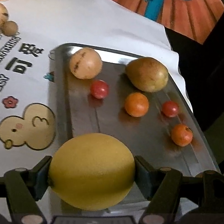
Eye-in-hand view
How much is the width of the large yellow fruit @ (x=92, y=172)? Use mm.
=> 54
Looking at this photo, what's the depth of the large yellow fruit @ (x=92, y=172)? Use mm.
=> 119
